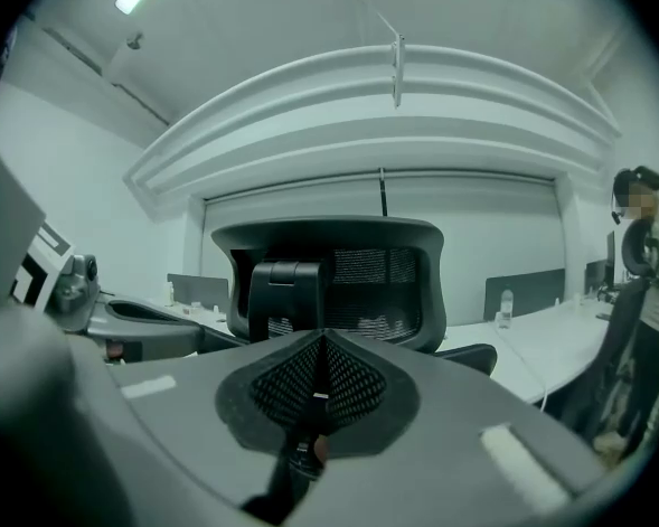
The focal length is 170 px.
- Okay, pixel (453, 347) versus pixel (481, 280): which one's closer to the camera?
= pixel (453, 347)
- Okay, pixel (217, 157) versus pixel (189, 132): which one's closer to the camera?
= pixel (189, 132)
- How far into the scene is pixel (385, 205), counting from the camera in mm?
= 1094
